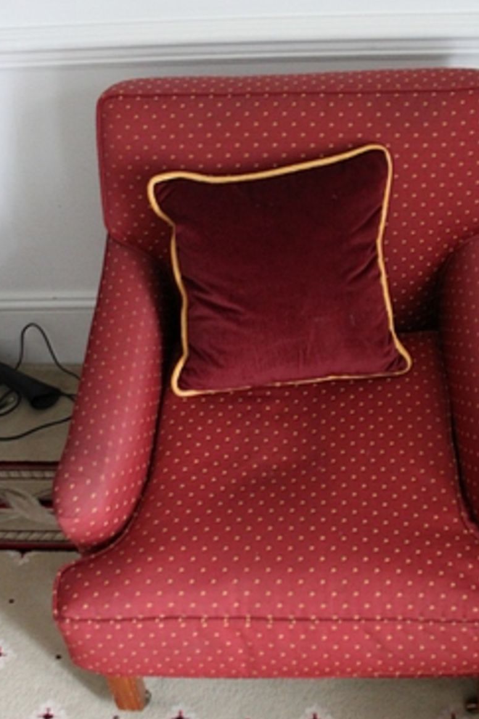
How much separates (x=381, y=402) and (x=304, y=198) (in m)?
0.34

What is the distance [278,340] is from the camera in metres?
1.47

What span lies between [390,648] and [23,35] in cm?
121

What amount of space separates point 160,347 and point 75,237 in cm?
55

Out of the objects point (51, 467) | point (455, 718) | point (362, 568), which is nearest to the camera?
point (362, 568)

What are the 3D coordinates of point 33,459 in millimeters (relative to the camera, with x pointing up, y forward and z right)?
(-209, 2019, -432)

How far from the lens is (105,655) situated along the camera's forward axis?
140 centimetres

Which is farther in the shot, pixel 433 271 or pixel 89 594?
pixel 433 271

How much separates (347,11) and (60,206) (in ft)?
2.28

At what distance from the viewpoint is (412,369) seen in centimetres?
157

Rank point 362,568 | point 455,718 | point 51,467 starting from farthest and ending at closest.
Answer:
point 51,467
point 455,718
point 362,568

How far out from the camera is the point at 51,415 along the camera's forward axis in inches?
82.8

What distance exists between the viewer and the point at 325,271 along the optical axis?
1.46 m

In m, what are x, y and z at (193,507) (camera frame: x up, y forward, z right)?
(-0.22, 1.41, -0.07)

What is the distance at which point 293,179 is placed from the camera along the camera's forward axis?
4.87ft

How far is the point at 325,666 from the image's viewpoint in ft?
4.58

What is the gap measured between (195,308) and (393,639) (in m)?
0.58

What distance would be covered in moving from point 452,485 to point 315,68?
32.3 inches

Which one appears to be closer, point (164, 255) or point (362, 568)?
point (362, 568)

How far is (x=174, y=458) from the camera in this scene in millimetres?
1479

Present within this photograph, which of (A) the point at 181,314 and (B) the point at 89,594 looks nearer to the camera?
(B) the point at 89,594

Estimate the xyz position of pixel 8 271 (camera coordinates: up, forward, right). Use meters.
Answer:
(0.19, 2.10, -0.50)

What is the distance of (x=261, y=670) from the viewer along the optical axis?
4.66 feet
